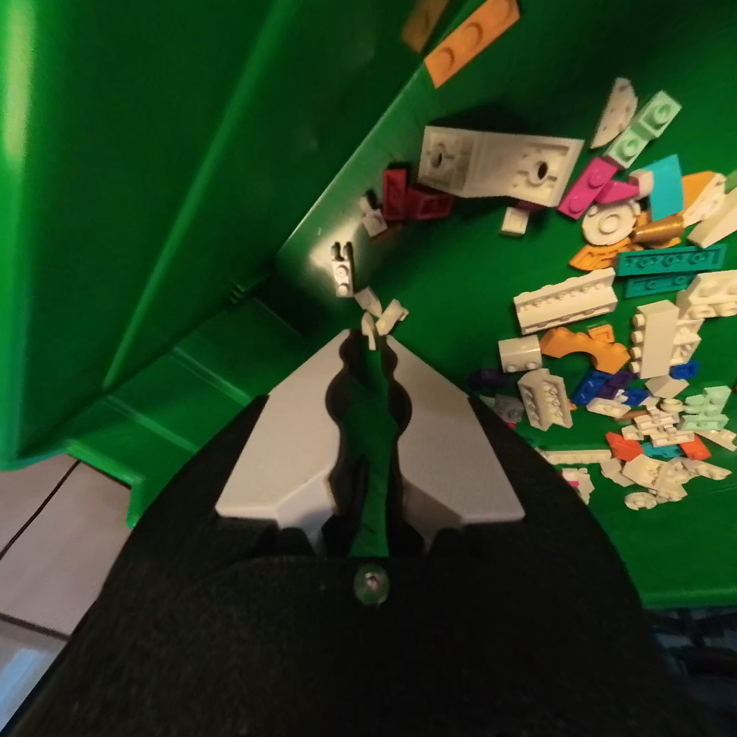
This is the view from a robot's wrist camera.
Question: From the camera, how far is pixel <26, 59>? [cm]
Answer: The camera is 2.5 cm from pixel <26, 59>.

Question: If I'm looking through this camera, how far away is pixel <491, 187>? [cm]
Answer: That's 9.7 cm.

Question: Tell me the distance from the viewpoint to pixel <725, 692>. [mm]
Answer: About 1235 mm from the camera.

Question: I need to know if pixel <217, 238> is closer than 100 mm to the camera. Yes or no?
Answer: yes

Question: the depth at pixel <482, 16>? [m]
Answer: It's about 0.082 m away.

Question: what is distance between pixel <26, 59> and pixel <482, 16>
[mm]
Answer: Estimated: 106 mm.

